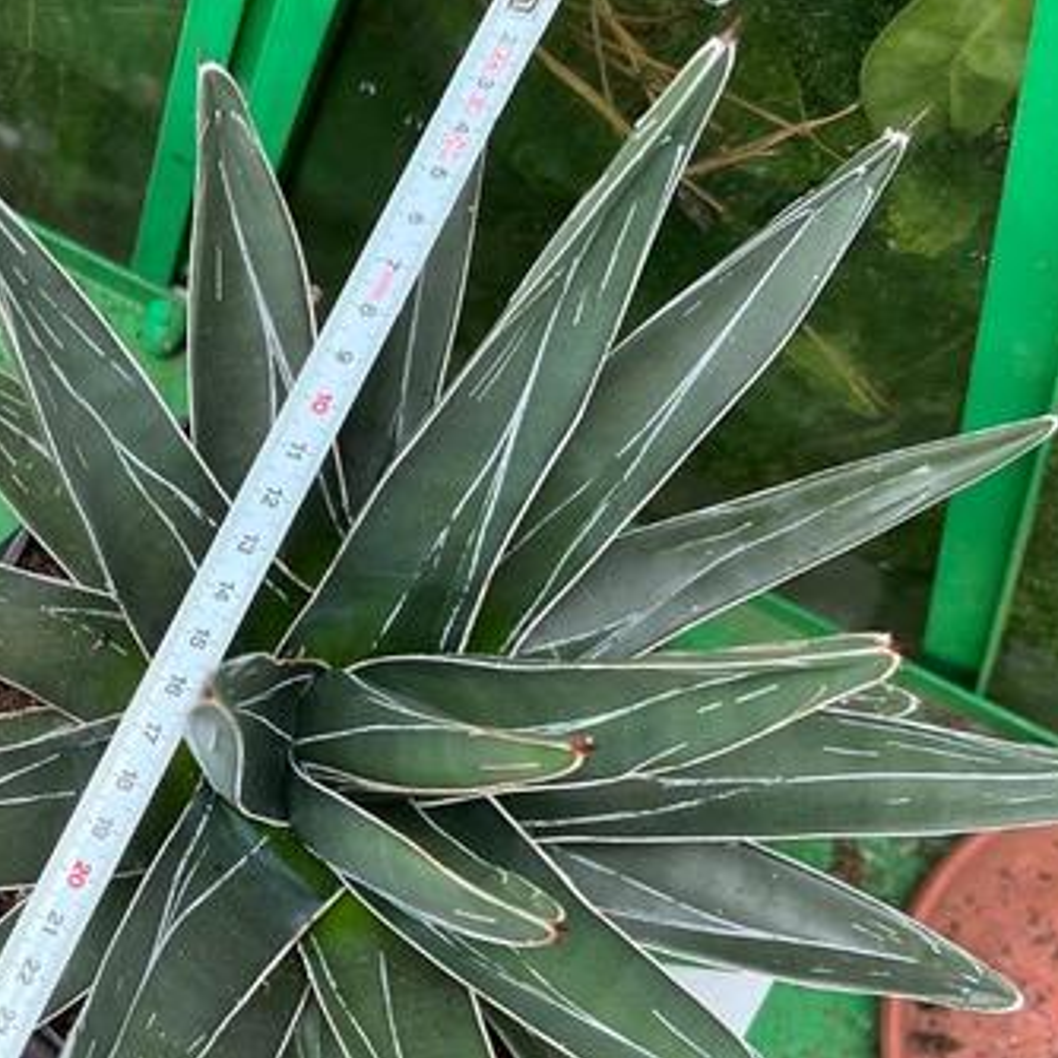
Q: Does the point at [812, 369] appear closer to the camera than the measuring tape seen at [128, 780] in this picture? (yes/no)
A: No.
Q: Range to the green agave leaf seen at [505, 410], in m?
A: 0.474 m.
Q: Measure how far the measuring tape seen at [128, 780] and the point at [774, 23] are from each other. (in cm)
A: 22.9 cm.
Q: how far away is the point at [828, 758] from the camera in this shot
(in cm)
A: 47.8 cm.
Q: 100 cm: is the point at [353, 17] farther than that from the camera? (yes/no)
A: No.
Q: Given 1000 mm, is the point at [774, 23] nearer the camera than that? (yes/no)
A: Yes.
